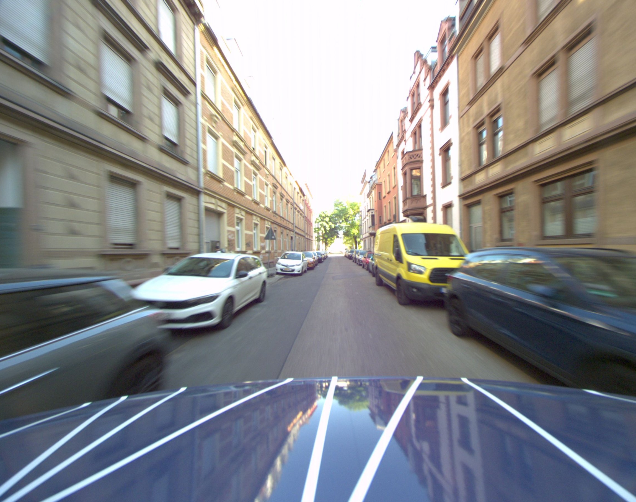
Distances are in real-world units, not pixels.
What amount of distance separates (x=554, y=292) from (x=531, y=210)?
7.16 metres

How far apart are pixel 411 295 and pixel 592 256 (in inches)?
182

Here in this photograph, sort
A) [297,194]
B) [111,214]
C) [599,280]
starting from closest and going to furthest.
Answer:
[599,280] → [111,214] → [297,194]

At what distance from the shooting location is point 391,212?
28449mm

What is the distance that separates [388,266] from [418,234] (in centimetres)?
141

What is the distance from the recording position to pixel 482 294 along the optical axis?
3.50m

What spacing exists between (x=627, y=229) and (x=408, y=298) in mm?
4910

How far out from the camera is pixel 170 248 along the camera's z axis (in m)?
9.34

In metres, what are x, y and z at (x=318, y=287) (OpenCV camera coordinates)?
(0.10, 1.64, 11.48)

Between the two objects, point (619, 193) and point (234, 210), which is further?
point (234, 210)

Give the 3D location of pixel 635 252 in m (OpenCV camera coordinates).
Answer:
(6.77, 0.04, 4.88)

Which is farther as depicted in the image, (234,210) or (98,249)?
(234,210)

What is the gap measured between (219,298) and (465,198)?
37.6 ft

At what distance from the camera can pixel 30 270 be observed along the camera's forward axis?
5.03 meters

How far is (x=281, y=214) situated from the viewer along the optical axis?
27713 mm

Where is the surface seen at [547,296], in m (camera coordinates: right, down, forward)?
(2.46, 0.49, 2.53)

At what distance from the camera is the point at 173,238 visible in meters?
9.46

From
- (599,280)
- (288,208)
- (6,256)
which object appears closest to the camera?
(599,280)

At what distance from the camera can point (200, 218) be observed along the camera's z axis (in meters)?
10.8

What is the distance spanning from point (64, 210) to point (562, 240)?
1253 centimetres

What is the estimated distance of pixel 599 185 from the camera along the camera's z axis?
5.57 m

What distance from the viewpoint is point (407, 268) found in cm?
620

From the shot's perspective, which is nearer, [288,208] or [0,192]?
[0,192]
